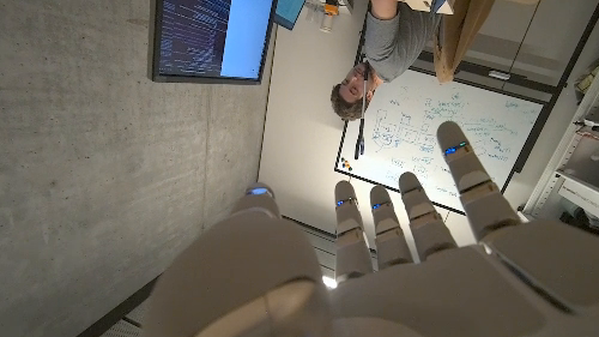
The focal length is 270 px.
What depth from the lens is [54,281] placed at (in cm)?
114.5

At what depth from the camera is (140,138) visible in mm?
1372

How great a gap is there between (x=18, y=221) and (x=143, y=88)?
2.116 ft

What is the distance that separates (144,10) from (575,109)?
2.380m

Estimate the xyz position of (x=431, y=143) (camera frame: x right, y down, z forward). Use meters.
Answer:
(0.921, -0.158, 1.781)

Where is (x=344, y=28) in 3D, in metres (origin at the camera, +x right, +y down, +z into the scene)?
(0.348, -0.952, 2.080)

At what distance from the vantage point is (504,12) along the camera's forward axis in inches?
65.00

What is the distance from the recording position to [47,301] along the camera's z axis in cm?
113.8

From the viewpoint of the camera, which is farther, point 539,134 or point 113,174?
point 539,134

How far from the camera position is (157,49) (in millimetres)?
798

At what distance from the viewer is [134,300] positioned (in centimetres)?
152.9

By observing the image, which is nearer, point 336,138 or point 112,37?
point 112,37

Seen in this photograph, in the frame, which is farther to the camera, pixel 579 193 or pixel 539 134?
pixel 539 134

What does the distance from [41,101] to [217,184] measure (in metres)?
1.145

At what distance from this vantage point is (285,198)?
258.6 cm

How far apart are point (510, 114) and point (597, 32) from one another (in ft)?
1.991

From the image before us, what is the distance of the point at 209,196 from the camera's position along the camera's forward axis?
2016 mm

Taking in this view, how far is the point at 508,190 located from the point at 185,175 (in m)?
2.194

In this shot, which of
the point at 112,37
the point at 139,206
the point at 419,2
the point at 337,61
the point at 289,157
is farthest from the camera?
the point at 289,157

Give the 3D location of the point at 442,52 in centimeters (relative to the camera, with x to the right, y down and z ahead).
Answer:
(67.8, -49.9, 124.8)

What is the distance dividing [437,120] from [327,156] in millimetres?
924

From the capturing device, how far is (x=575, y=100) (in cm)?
152.0

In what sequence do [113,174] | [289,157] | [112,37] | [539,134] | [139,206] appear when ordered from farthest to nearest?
[289,157] → [539,134] → [139,206] → [113,174] → [112,37]
